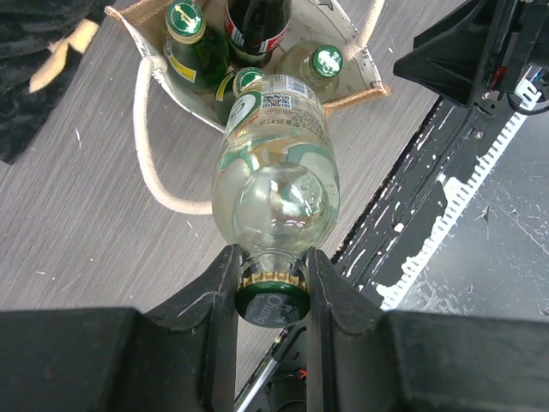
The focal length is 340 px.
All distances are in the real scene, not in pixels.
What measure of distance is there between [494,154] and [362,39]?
1.126 feet

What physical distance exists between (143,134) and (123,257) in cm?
27.0

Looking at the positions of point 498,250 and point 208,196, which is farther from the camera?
point 498,250

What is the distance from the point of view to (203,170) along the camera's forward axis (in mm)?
447

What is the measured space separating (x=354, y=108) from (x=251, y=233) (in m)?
0.38

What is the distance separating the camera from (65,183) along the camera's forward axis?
1.393ft

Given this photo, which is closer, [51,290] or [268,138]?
[268,138]

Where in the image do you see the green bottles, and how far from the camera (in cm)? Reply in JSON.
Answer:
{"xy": [184, 35], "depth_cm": 24.5}

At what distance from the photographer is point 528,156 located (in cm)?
51.0

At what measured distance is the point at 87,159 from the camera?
42.3cm

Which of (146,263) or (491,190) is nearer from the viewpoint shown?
(146,263)

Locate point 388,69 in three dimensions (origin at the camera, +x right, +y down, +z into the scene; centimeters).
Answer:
(15.5, -18.8, 45.6)

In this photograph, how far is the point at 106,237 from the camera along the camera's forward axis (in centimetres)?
44.6

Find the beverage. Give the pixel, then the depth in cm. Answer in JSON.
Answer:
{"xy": [276, 164], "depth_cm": 14.0}

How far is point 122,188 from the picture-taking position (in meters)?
0.44

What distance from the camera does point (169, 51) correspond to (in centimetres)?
29.9

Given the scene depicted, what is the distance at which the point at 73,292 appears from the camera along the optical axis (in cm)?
45.4

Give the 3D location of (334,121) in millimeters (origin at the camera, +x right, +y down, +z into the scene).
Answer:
(81, -118, 459)

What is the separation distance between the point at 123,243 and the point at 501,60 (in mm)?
454
